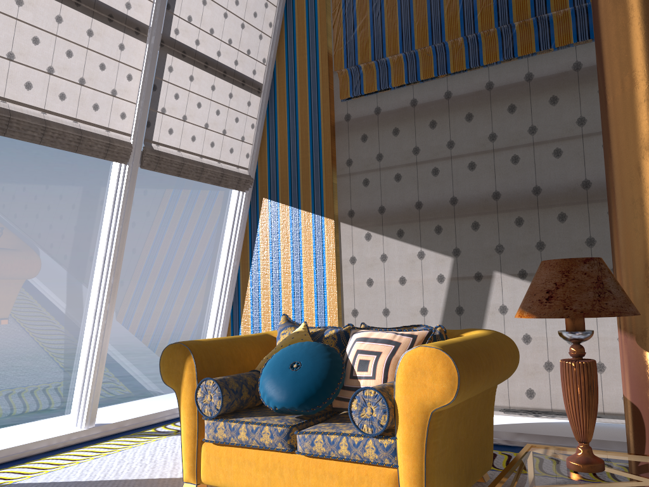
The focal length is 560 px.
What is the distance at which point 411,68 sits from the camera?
485cm

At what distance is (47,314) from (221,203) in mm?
10439

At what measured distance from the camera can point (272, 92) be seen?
5.65 meters

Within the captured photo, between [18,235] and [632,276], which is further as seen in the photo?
[18,235]

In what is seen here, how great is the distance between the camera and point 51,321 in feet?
82.5

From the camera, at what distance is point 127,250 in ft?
90.6

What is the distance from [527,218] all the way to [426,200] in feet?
2.78

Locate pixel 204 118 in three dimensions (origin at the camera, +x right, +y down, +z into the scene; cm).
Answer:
(-118, -117, 501)

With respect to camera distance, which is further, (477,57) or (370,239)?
(370,239)

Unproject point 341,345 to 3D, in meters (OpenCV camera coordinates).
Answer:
(0.03, 0.56, 3.30)

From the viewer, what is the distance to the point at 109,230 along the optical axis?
4.45m

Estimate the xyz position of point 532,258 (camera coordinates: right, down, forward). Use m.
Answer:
(1.50, 0.07, 4.30)

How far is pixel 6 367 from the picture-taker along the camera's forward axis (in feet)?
78.0

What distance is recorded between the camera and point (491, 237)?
4.47m

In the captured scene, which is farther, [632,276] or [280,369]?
[280,369]

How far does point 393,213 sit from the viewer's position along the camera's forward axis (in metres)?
4.92

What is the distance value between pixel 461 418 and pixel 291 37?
423 centimetres

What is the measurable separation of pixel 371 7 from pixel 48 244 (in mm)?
24273

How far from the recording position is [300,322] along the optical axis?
5304 mm

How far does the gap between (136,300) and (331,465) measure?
27056 mm

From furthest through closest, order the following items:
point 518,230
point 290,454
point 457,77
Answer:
point 457,77, point 518,230, point 290,454

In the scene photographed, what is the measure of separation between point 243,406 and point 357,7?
3.68m

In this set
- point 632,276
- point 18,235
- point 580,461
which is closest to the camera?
point 580,461
